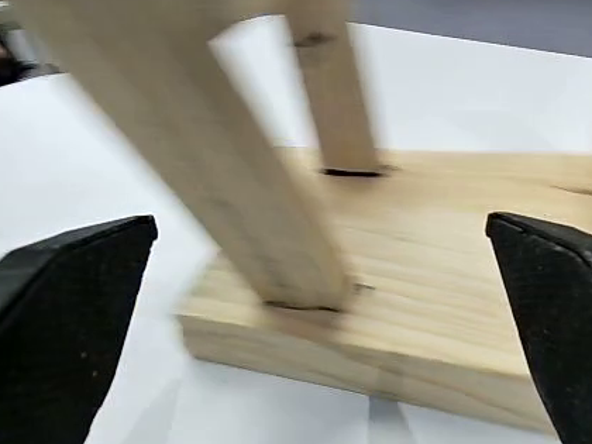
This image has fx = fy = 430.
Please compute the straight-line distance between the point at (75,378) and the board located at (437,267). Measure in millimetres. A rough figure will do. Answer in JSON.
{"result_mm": 136}

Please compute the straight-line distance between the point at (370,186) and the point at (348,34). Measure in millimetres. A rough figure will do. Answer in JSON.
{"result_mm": 76}

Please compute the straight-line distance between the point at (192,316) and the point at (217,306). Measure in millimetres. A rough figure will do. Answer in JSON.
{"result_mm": 11}

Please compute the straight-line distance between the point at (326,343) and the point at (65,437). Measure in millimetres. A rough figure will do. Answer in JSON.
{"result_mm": 98}

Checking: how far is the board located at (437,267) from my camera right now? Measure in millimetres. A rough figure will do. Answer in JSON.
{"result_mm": 172}

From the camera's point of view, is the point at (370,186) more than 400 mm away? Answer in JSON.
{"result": false}

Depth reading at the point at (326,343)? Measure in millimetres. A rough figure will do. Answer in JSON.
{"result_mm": 156}

